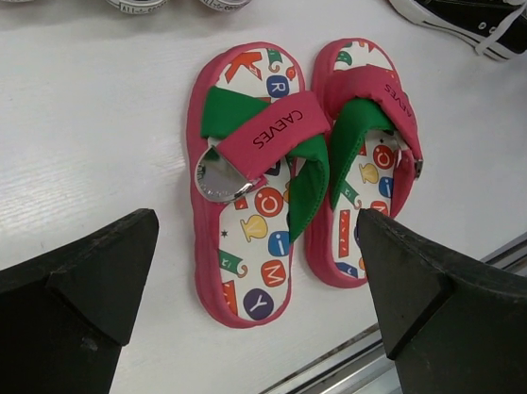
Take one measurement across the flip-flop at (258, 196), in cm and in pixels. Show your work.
Physical size ≈ 24.6 cm
Opposite edges: (258, 42), (258, 324)
Apparent size = 324 − 42 = 282 px
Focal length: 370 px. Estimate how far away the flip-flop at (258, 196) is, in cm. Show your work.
Depth = focal length × physical size / apparent size = 370 × 24.6 / 282 = 32.3 cm
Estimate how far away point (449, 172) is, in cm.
45.5
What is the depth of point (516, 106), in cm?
52.2
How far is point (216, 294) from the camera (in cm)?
29.5
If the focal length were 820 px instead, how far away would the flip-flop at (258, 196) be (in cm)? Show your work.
Depth = focal length × physical size / apparent size = 820 × 24.6 / 282 = 71.5 cm
